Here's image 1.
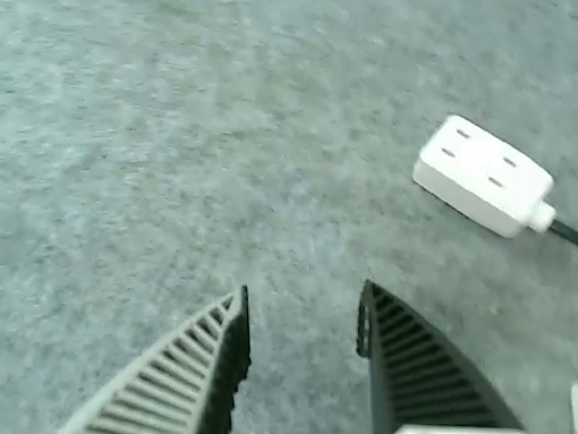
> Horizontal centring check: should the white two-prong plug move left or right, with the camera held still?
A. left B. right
A
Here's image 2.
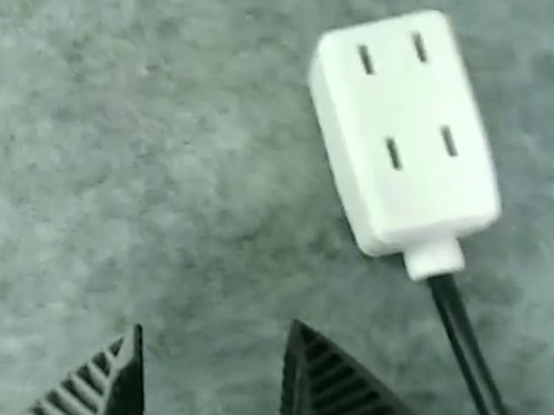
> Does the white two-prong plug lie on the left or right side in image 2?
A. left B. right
B
